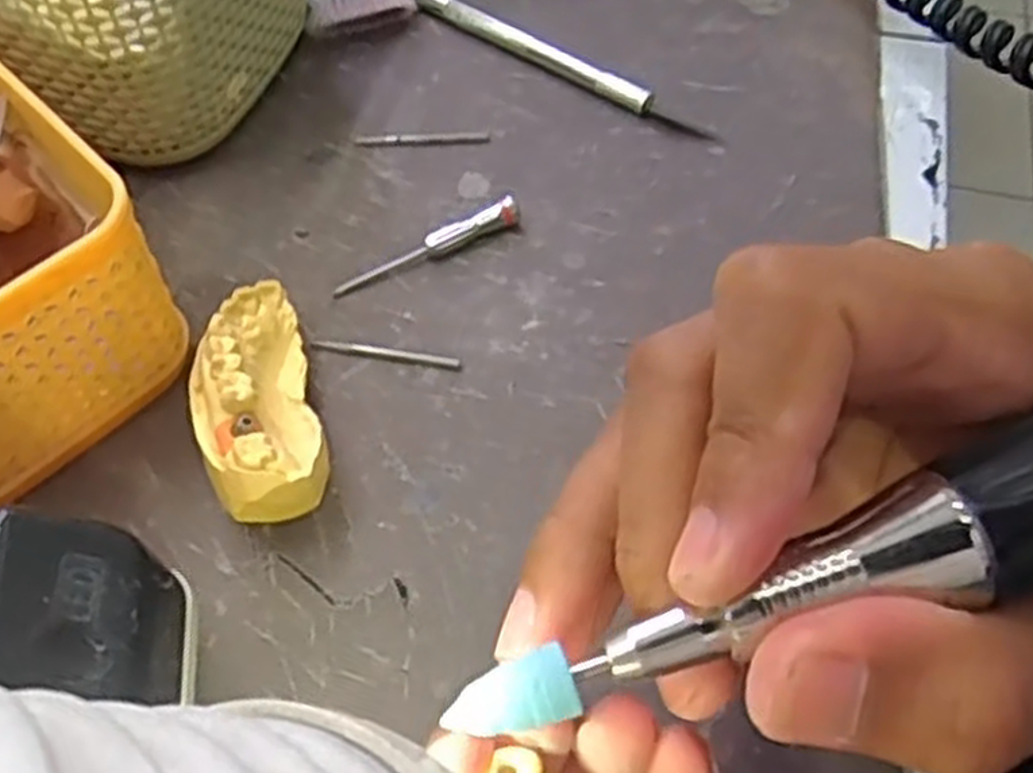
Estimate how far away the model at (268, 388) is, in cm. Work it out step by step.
Edge pixels: (235, 289), (288, 523)
Actual size ~ 6.1 cm
Size in the image = sqrt((288 - 235)**2 + (523 - 289)**2) = 240 px
Focal length ~ 1010 px
Distance from the camera = focal length * actual size / size in the image = 1010 * 6.1 / 240 = 25.7 cm
